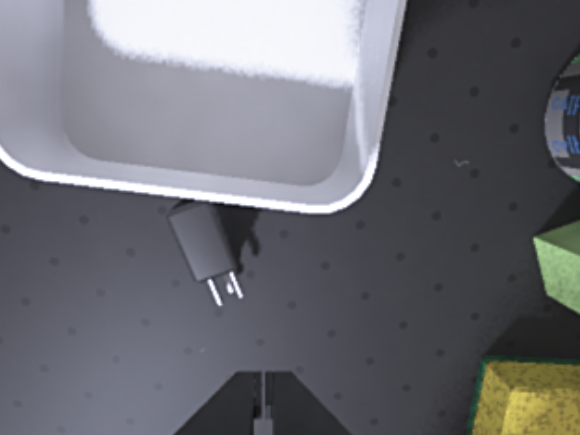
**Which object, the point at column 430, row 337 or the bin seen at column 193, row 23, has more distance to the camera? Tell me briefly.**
I think the point at column 430, row 337.

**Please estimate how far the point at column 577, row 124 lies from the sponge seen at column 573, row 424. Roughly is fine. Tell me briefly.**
Around 175 millimetres, point to point.

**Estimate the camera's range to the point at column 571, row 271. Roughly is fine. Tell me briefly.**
Estimated at 228 millimetres.

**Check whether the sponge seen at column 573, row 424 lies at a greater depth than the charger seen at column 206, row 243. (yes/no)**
yes

